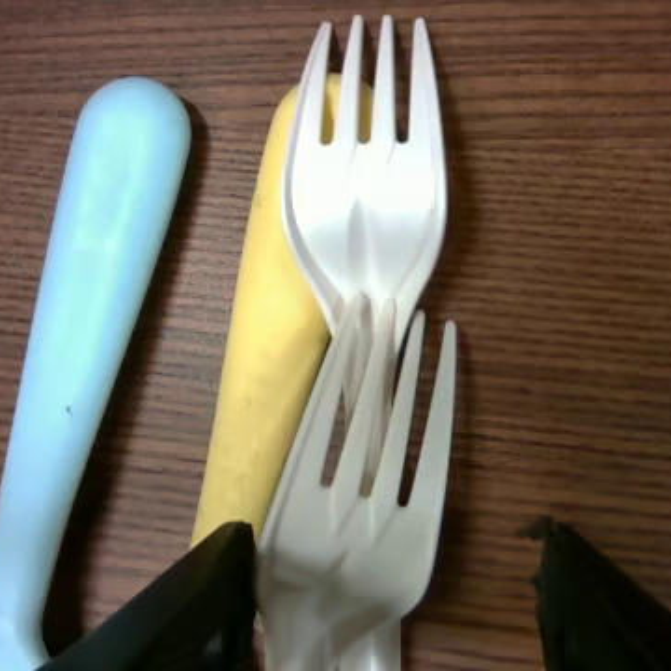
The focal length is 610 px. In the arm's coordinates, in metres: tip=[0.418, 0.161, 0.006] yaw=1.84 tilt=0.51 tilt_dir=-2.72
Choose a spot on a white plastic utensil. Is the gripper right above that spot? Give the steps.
White plastic utensil: pixel (349, 543)
Where the gripper would land: (399, 538)
Offset right in the image ≈ -0.009 m
Offset up in the image ≈ -0.001 m
Image right, in the arm's axes = (cos(yaw), sin(yaw)) = (cos(1.84), sin(1.84)) = (-0.266, 0.964)
Image up, in the arm's axes = (-sin(yaw), cos(yaw)) = (-0.964, -0.266)
Move = offset right × image right + offset up × image up = -0.009 × (-0.266, 0.964) + (-0.001) × (-0.964, -0.266) = (0.003, -0.008) m
New position = tip + move = (0.418, 0.161) + (0.003, -0.008) = (0.421, 0.153) m
Distance to move = √(0.003² + (-0.008)²) = 0.009 m
Lined up (within 0.02 m)? 0.009 < 0.02, so yes
